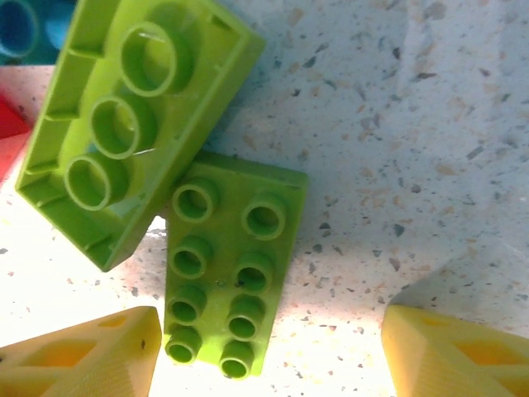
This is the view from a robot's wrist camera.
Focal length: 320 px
Wrist image vertical direction from the gripper's centerline for the eight-stud green lego	up
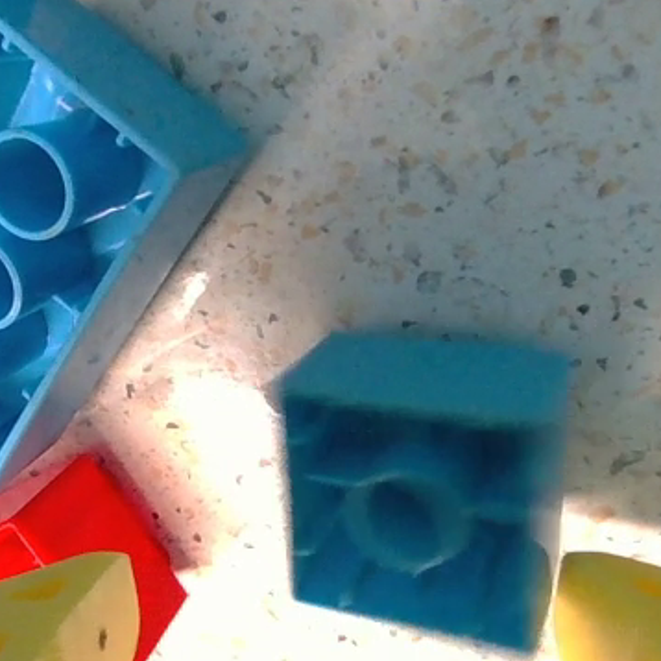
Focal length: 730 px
Wrist image vertical direction from the gripper's centerline for the small blue square brick	up
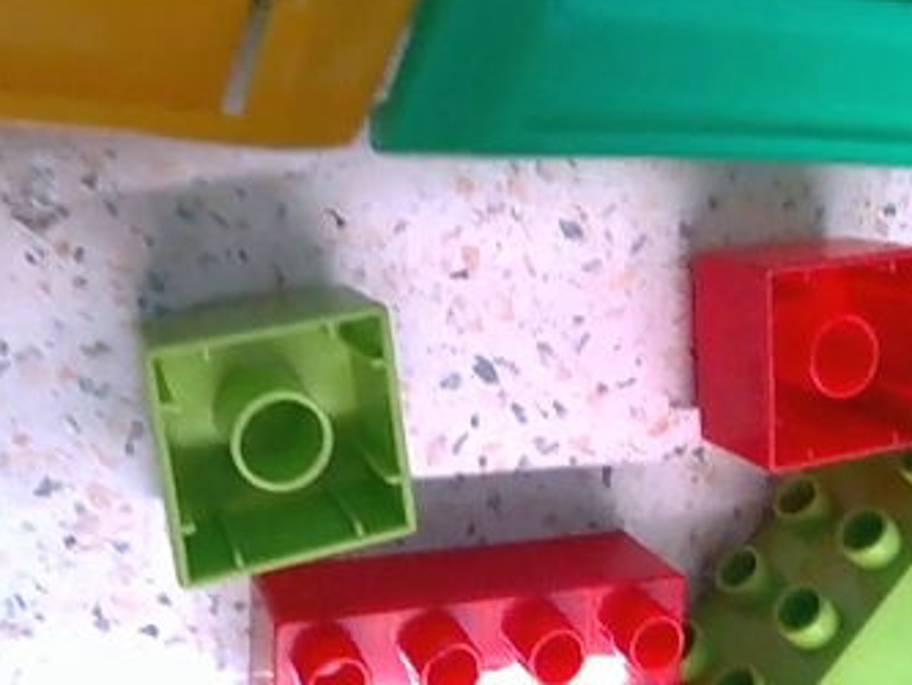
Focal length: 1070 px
Wrist image vertical direction from the gripper's centerline for the red eight-stud lego at (469,678)	down
